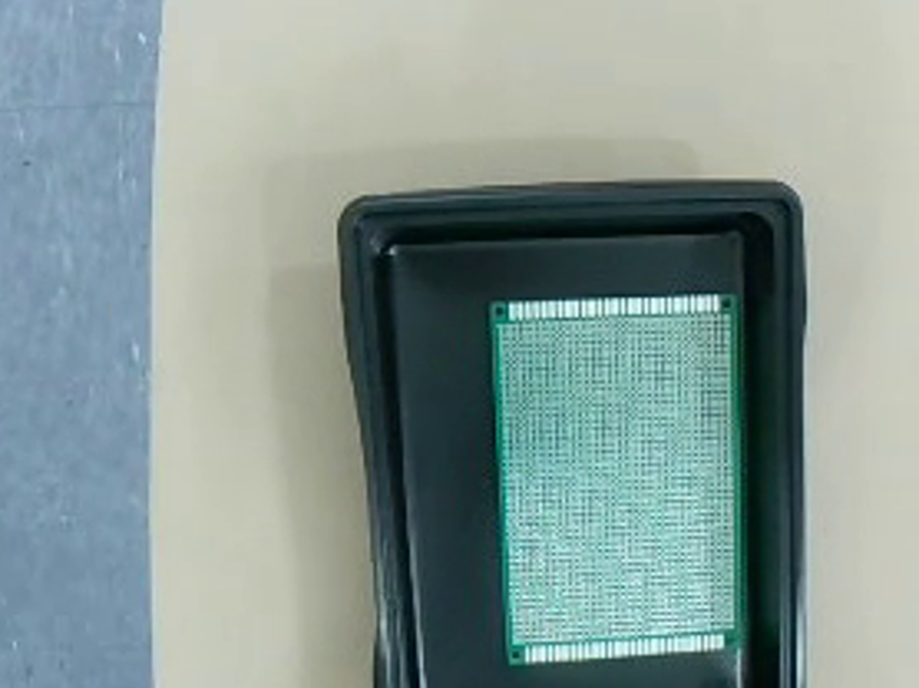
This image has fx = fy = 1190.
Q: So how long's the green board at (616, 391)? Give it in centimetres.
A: 12.0 centimeters.
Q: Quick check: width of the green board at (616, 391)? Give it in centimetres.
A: 8.0 centimeters.
